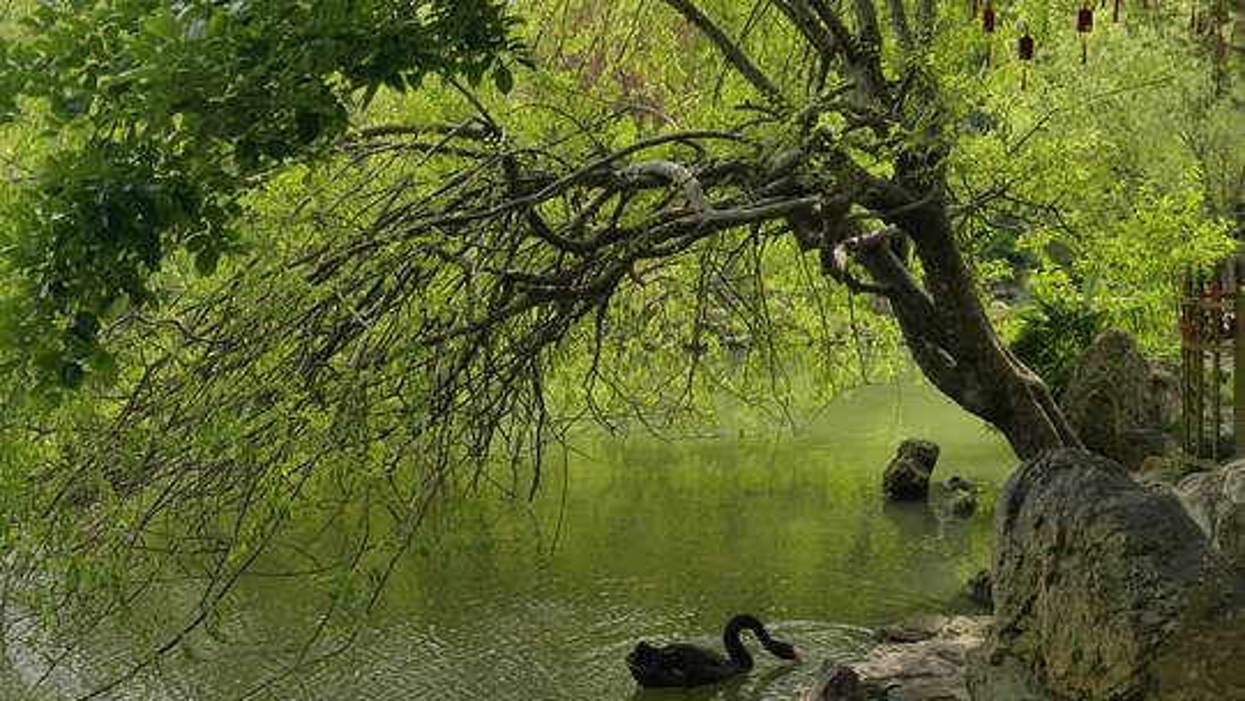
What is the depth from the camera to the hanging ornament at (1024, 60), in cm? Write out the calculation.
Edge pixels: (1024, 23), (1023, 89)
Physical span parallel to the image plane ≈ 26.0 cm
Apparent span = √((1024 − 1023)² + (89 − 23)²) = 66 px
Focal length ≈ 1370 px
Depth = focal length × physical span ÷ apparent span = 1370 × 26.0 ÷ 66 = 539.7 cm
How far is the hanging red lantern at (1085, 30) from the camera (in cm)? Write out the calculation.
Edge pixels: (1084, 4), (1084, 63)
Physical span parallel to the image plane ≈ 22.0 cm
Apparent span = 63 − 4 = 59 px
Depth = focal length × physical span ÷ apparent span = 1370 × 22.0 ÷ 59 = 510.8 cm
